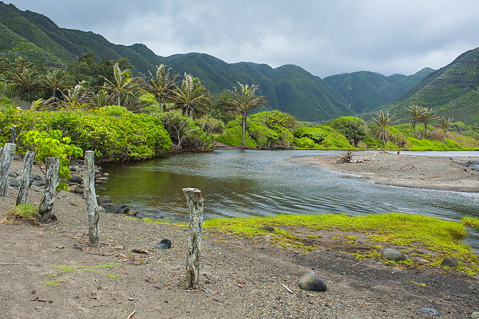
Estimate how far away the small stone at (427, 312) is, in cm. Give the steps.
Opposite edges: (417, 310), (440, 314)
Physical span: about 38.9 cm
Span in the image = sqrt((440 - 417)^2 + (314 - 310)^2) = 23 px
Focal length: about 310 px
Distance from the camera = focal length * physical span / span in the image = 310 * 38.9 / 23 = 524.3 cm
